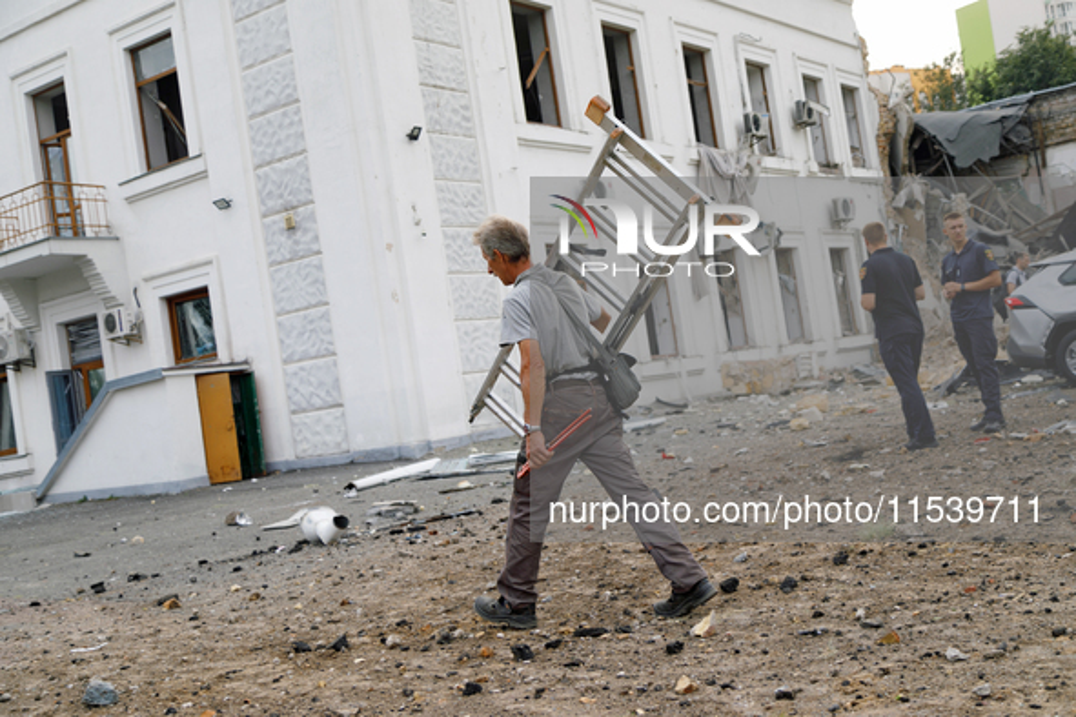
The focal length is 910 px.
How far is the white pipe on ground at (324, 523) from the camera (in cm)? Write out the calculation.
Opposite edges: (300, 525), (348, 525)
Actual size: about 34.0 cm
Apparent size = 348 - 300 = 48 px
Depth = focal length * actual size / apparent size = 910 * 34.0 / 48 = 644.6 cm
